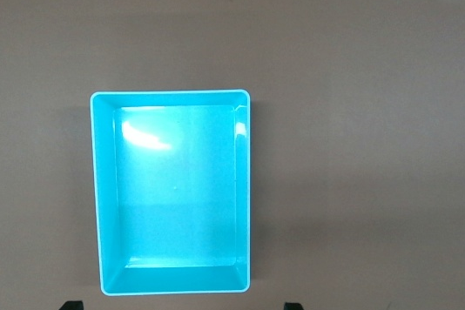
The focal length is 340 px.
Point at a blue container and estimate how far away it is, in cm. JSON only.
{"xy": [171, 151], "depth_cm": 61.6}
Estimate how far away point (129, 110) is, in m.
0.60
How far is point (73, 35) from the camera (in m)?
0.58
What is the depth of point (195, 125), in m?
0.61
